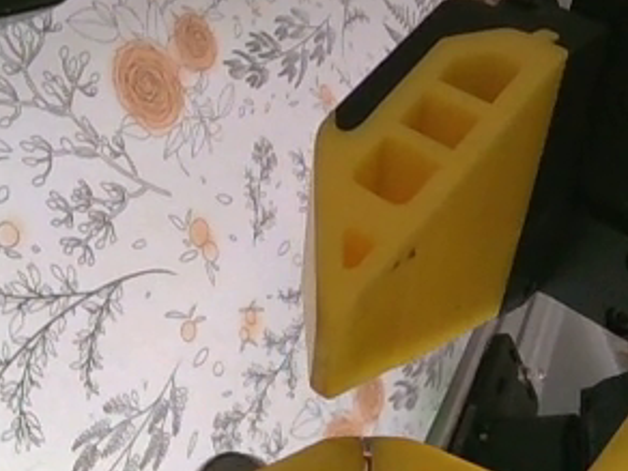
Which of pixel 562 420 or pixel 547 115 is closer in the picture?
pixel 547 115

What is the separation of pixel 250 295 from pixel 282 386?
45 mm

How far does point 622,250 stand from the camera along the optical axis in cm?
16.1

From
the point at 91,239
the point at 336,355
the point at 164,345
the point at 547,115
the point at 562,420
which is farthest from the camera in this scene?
the point at 562,420

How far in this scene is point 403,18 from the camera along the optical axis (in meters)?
0.562

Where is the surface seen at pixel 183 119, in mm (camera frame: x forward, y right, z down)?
(364, -56, -51)

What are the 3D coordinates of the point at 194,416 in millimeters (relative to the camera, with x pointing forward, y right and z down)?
(341, -47, 71)

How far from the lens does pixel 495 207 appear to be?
0.449 ft

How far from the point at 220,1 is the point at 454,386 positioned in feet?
0.917

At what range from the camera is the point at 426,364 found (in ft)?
1.665

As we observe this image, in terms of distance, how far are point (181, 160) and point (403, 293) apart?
0.250 metres

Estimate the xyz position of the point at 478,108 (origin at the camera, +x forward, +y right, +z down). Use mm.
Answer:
(128, 26, -20)

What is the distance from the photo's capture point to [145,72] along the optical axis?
349 millimetres

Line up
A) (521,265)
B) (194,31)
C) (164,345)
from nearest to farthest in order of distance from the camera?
1. (521,265)
2. (164,345)
3. (194,31)

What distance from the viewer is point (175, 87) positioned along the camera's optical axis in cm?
36.2

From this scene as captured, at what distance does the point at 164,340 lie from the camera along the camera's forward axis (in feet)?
1.096

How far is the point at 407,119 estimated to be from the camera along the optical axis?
5.14 inches

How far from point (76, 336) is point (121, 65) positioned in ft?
0.364

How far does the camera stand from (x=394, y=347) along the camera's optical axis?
0.426 ft

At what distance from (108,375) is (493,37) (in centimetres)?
21.6

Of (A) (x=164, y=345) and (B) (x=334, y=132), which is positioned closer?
(B) (x=334, y=132)
